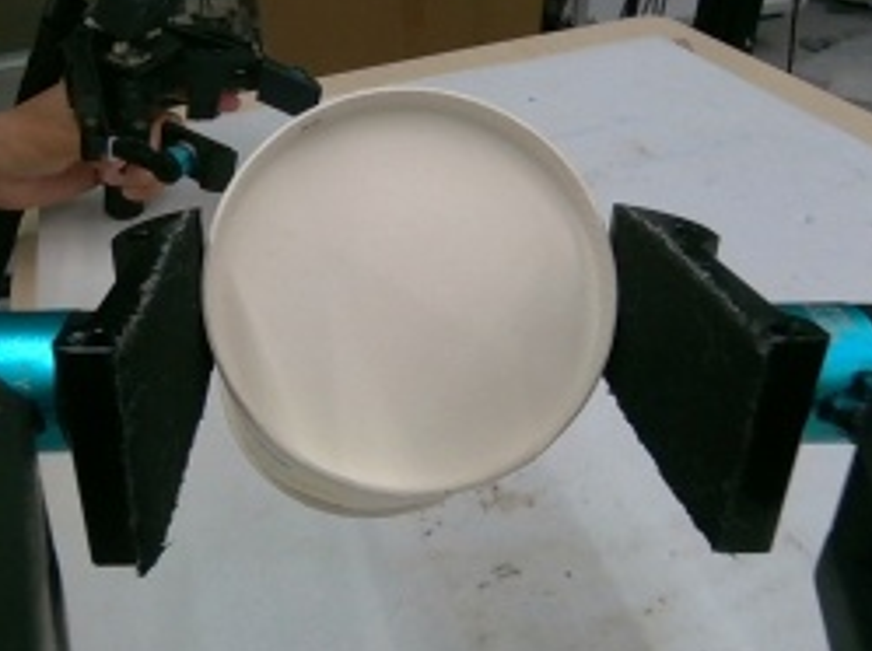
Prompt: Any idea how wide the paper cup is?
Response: Around 5.3 cm across.

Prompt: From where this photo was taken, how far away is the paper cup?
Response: That's 10.1 cm.

